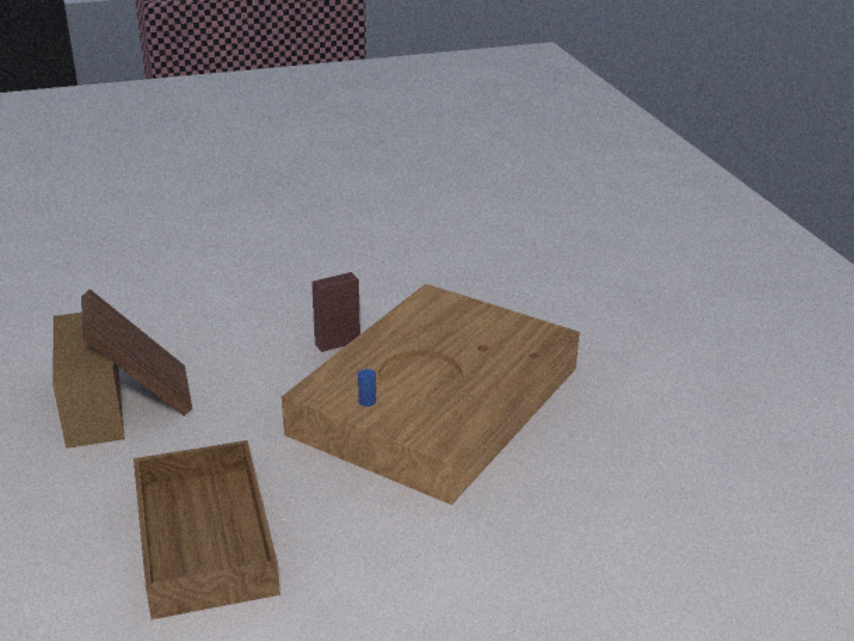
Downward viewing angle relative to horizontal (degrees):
31 deg
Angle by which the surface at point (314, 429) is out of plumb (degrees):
0 deg
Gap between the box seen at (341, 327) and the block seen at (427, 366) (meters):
0.022 metres
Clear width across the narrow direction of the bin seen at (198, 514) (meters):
0.061 metres
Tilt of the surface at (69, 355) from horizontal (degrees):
0 deg
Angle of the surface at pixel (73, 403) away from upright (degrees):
0 deg
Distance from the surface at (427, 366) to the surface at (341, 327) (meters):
0.087 metres
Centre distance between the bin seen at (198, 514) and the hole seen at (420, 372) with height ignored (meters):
0.171 metres
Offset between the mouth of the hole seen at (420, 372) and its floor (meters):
0.005 metres
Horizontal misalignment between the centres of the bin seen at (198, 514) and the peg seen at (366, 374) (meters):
0.126 metres
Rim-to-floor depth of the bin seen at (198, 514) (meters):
0.020 metres
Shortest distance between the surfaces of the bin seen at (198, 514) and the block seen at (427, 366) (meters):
0.038 metres
